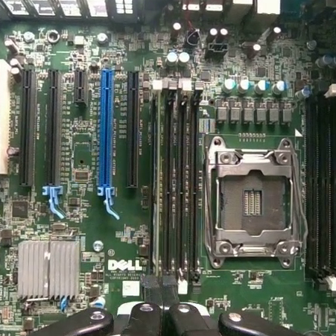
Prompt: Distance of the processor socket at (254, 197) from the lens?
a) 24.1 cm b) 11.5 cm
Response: a) 24.1 cm

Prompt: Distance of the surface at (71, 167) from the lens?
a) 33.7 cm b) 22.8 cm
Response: b) 22.8 cm

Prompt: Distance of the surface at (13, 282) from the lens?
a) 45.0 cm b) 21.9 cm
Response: b) 21.9 cm

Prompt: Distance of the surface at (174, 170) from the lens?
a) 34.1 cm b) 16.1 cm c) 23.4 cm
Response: c) 23.4 cm

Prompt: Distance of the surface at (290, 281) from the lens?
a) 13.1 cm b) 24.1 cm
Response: b) 24.1 cm

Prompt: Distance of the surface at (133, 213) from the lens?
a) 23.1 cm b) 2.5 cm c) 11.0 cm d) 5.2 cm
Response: a) 23.1 cm

